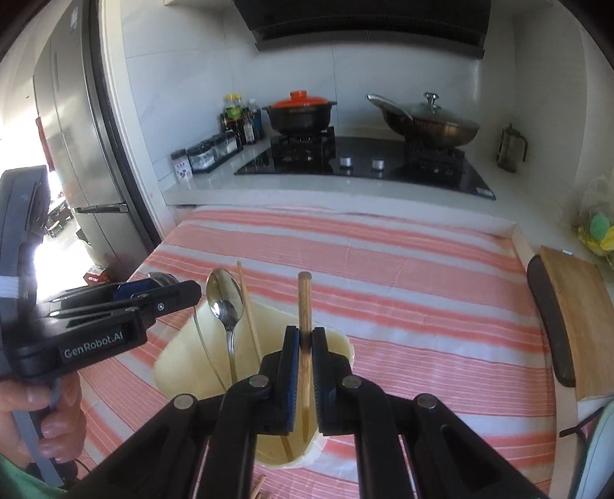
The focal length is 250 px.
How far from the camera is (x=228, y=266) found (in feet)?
1.51

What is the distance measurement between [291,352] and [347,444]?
212 millimetres

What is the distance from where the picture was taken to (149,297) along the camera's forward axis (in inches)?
5.12

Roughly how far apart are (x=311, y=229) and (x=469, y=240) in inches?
13.99

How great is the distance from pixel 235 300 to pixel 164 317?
0.24 m

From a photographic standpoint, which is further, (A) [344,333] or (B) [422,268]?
(B) [422,268]

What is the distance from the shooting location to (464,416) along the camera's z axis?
0.20 m

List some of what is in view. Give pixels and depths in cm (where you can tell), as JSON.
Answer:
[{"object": "wok", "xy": [431, 122], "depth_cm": 51.2}, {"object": "fridge", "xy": [81, 151]}, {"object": "holder", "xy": [176, 363], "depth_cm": 19.6}, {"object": "spoon", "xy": [162, 279]}, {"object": "wooden chopstick", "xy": [304, 295]}, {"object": "orange-lidded pot", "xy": [302, 112], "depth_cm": 66.6}]

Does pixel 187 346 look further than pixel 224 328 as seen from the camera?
No

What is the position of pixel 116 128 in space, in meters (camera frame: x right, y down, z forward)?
(-0.560, -0.376, 0.494)

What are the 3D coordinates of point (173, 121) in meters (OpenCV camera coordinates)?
(-0.463, -0.459, 0.678)

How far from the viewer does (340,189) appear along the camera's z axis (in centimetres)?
55.8

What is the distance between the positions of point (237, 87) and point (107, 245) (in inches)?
41.81

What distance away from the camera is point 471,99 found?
684mm

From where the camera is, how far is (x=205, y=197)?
0.67 meters

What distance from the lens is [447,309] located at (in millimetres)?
333

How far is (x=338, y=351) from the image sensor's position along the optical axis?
0.19 meters

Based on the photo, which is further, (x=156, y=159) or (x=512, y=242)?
(x=156, y=159)
